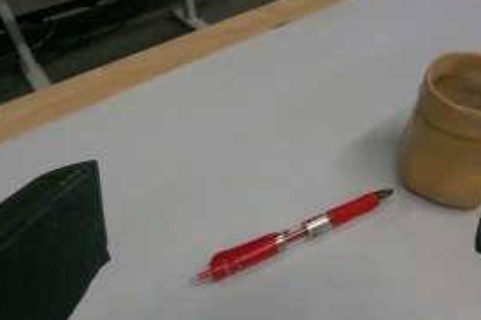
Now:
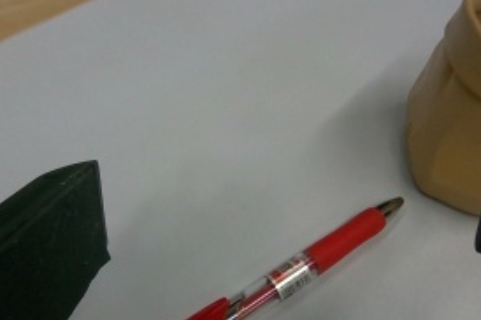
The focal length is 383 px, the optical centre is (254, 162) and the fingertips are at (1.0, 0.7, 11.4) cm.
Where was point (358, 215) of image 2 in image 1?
[361, 196]
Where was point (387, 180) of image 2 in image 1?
[383, 180]
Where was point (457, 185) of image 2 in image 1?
[425, 179]
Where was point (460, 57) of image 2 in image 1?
[423, 103]
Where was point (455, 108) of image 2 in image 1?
[421, 133]
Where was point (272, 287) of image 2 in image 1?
[305, 228]
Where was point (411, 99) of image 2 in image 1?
[403, 133]
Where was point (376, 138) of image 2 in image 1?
[380, 156]
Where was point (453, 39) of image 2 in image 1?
[420, 94]
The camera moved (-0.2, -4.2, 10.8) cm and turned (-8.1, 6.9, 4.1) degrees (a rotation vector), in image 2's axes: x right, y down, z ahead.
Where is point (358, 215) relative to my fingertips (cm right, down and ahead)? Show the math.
In image 1: (361, 196)
Lens distortion: small
Corrected for the turn = (361, 196) rotated by (8.1, -6.9, -4.1) degrees = (313, 136)
Parallax in y = 136 - 215 = -79 px
Pixels from centre = 136 - 162 = -26 px
Depth = (focal length * move down - pixels from centre * move ahead) / parallax = (383 * (-4.2) - (-26) * 10.8) / (-79) = (-1608.6 - (-280.8)) / (-79) = -1327.8 / (-79) = 16.8 cm
Right of the camera = (x - centre x) * depth / focal length = (358 - 254) * 16.8 / 383 = 4.6 cm
Down from the camera = (y - centre y) * depth / focal length = (215 - 162) * 16.8 / 383 = 2.3 cm
Offset = (right, down, depth) - fingertips = (4.6, 2.3, 16.8) - (1.0, 0.7, 11.4) = (3.6, 1.6, 5.4) cm
Between the fingers? no
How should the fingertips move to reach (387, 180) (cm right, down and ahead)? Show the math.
In image 1: (383, 180)
Lens distortion: small
Corrected for the turn = (383, 180) rotated by (8.1, -6.9, -4.1) degrees = (333, 119)
Parallax in y = 119 - 180 = -61 px
Pixels from centre = 119 - 162 = -43 px
Depth = (focal length * move down - pixels from centre * move ahead) / parallax = (383 * (-4.2) - (-43) * 10.8) / (-61) = (-1608.6 - (-464.4)) / (-61) = -1144.2 / (-61) = 18.8 cm
Right of the camera = (x - centre x) * depth / focal length = (387 - 254) * 18.8 / 383 = 6.5 cm
Down from the camera = (y - centre y) * depth / focal length = (180 - 162) * 18.8 / 383 = 0.9 cm
Offset = (right, down, depth) - fingertips = (6.5, 0.9, 18.8) - (1.0, 0.7, 11.4) = (5.5, 0.2, 7.4) cm
Between the fingers? no
